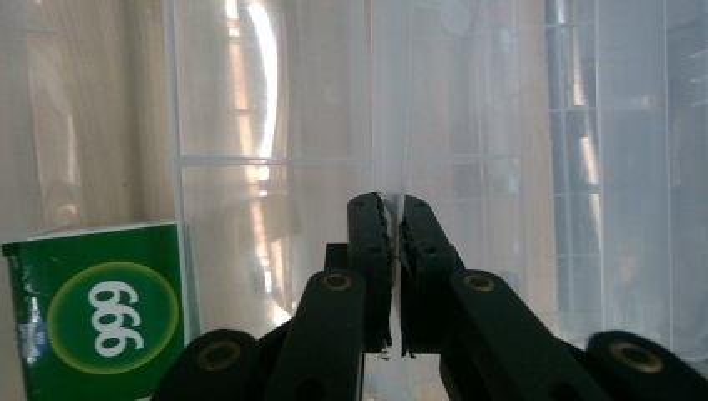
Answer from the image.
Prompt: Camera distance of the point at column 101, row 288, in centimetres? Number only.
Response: 17.1

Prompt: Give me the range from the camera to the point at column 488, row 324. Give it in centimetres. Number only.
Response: 5.9

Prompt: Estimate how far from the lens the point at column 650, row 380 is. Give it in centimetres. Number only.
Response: 5.1

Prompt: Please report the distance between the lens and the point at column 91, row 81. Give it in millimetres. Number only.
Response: 233

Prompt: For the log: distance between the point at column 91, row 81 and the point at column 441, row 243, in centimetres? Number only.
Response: 25.8

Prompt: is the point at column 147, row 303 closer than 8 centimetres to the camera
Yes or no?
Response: No.

